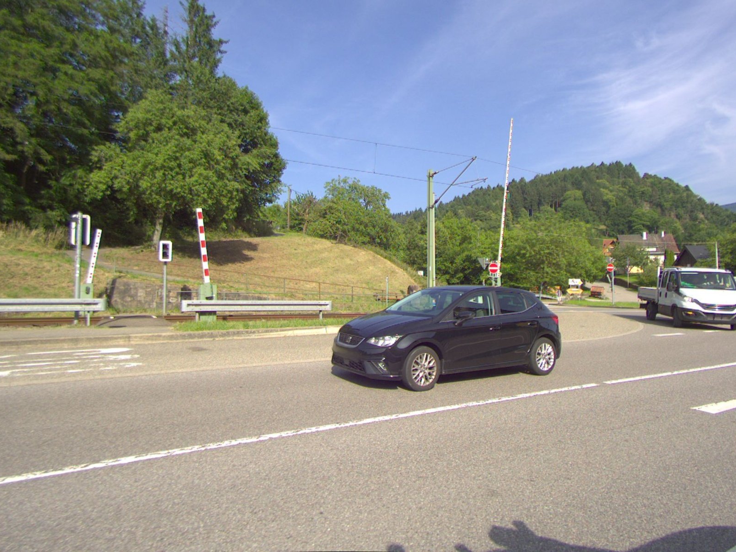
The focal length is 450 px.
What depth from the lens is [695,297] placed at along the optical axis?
16873 mm

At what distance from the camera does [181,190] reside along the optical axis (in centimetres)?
2378

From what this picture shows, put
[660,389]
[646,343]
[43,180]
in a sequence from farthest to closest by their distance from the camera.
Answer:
1. [43,180]
2. [646,343]
3. [660,389]

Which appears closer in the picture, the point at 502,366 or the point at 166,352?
the point at 502,366

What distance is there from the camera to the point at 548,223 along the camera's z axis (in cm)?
6724

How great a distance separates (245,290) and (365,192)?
3918 cm

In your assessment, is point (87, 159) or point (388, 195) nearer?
point (87, 159)

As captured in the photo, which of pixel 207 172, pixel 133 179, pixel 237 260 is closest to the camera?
pixel 207 172

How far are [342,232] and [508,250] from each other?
103ft

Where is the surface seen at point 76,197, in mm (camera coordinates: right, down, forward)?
(-18329, -4744, 27689)

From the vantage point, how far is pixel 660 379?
729 centimetres

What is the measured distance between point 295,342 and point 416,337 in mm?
4313

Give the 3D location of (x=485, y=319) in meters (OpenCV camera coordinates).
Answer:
(1.80, 0.64, 7.06)

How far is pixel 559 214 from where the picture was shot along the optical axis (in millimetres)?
66982

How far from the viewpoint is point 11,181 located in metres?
25.1

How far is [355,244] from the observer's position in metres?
46.6

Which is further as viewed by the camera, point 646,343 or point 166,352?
point 646,343

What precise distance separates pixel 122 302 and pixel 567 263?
207 ft

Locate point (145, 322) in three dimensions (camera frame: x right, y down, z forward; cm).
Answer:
(-670, 134, 1331)

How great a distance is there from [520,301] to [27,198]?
28584mm

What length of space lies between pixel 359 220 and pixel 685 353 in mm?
48201

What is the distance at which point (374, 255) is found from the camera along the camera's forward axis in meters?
43.7

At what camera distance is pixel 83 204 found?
91.1 feet
